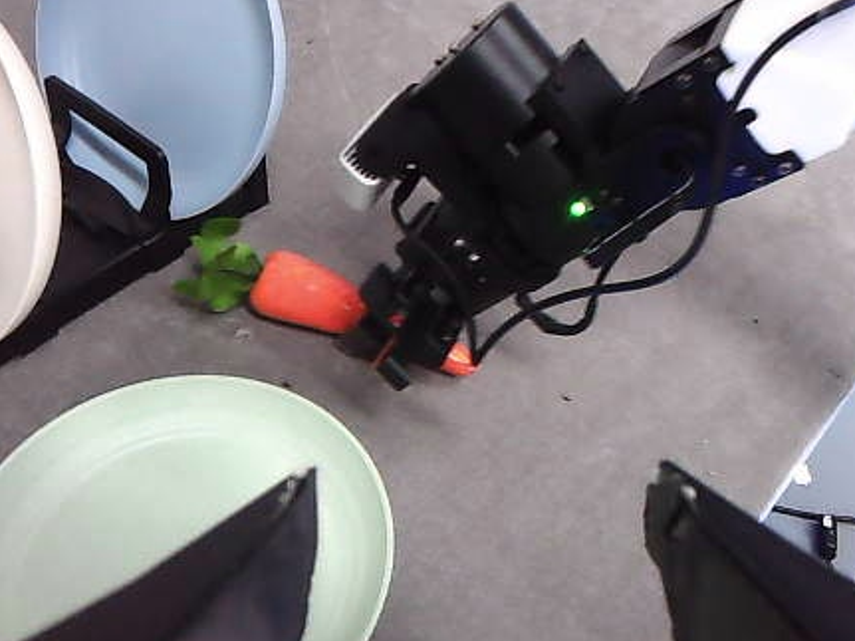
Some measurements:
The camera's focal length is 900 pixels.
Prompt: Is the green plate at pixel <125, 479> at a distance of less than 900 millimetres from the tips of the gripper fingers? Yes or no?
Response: Yes

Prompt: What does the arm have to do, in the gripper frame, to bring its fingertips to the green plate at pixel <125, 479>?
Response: 186 millimetres left, 171 millimetres down, 291 millimetres forward

